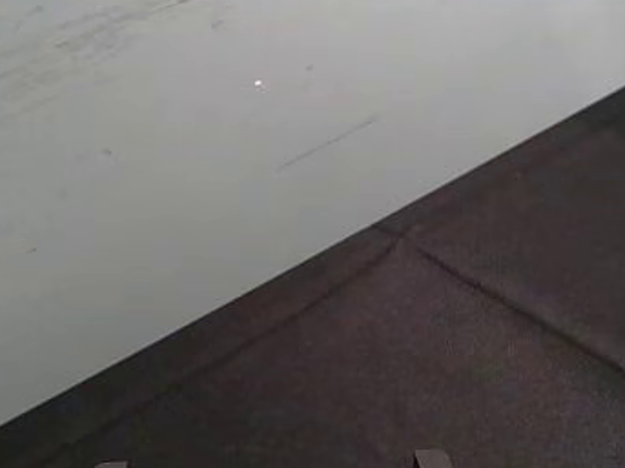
point (509, 24) distance from lens	0.72 m
point (81, 199) range from camera	0.63 m
point (569, 281) or point (323, 135) in front	Point (569, 281)
distance from camera to point (122, 130)	0.62 m
point (376, 15) depth estimate	0.67 m
